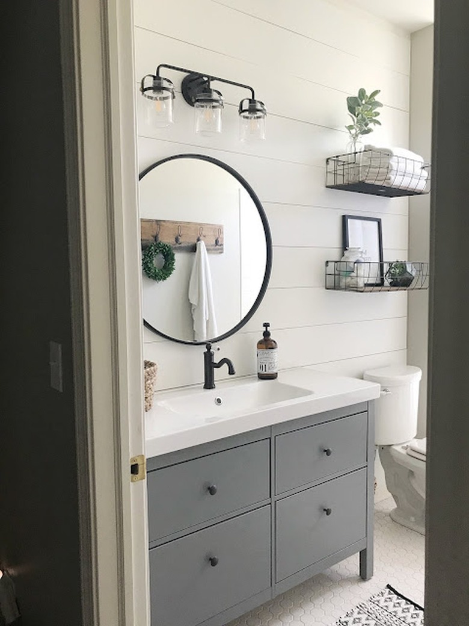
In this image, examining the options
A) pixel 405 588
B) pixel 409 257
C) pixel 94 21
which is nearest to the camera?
pixel 94 21

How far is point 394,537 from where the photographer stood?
2779 mm

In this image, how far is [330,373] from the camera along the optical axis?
271 centimetres

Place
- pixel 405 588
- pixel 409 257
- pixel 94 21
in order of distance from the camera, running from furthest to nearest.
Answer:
1. pixel 409 257
2. pixel 405 588
3. pixel 94 21

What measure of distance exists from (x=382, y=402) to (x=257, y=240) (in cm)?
110

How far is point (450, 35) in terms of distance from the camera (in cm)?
45

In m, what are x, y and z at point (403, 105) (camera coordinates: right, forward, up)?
(0.96, 3.09, 1.18)

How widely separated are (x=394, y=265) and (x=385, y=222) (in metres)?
0.39

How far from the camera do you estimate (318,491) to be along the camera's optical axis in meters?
2.14

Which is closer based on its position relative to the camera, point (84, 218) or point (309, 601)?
point (84, 218)

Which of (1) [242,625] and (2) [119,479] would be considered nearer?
(2) [119,479]

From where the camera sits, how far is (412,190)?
9.20 ft

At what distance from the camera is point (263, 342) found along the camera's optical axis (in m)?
2.39

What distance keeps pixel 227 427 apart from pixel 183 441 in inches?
6.8

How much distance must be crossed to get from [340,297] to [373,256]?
344 mm

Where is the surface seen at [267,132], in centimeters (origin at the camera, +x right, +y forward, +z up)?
(15, 245, 81)

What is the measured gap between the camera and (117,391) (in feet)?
3.75

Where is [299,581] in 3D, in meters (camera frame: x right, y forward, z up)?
(0.25, 2.10, -1.04)

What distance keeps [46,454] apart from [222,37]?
180cm

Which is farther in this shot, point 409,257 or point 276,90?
point 409,257

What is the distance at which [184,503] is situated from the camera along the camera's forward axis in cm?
173

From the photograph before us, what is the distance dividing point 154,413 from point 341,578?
4.07 feet

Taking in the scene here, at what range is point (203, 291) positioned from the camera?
230 cm
